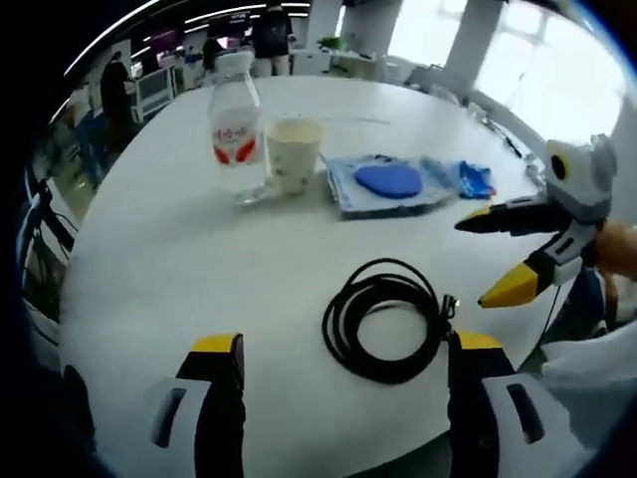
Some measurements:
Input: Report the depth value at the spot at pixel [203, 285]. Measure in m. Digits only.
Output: 0.177
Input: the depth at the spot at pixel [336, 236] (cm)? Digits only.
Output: 23.4
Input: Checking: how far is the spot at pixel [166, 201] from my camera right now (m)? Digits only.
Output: 0.227
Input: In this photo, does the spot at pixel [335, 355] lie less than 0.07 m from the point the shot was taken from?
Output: no
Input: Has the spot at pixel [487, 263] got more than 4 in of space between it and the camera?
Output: yes
